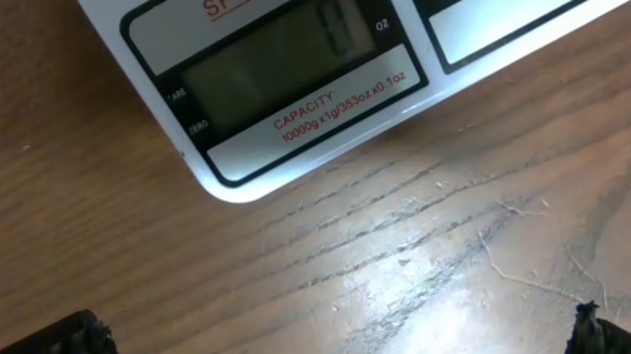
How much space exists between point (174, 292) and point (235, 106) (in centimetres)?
7.5

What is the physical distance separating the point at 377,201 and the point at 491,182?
4.0 centimetres

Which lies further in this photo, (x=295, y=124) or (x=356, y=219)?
(x=356, y=219)

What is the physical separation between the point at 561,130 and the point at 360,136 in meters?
0.071

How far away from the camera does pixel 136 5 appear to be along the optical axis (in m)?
0.130

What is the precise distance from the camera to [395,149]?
16.0 centimetres

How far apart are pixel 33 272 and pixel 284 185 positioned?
3.67 inches

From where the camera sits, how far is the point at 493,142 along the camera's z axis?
0.522 feet

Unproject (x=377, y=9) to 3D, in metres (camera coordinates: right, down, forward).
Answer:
(0.017, -0.046, 0.132)

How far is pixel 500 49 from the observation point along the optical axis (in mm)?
137

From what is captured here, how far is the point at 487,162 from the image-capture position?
16.1 cm

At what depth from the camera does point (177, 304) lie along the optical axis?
174mm

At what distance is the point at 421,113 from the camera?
157 mm

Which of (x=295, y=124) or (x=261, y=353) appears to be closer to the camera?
(x=295, y=124)

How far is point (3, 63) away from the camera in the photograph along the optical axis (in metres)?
0.156

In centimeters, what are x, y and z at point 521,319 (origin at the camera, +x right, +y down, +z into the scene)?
(7.6, 5.3, 17.4)

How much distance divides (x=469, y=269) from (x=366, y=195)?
0.152ft

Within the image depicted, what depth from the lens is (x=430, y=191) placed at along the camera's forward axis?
16.3 centimetres

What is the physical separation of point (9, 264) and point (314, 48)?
129mm

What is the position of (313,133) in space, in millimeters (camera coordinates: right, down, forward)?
(0, -13, 143)

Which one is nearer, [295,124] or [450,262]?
[295,124]
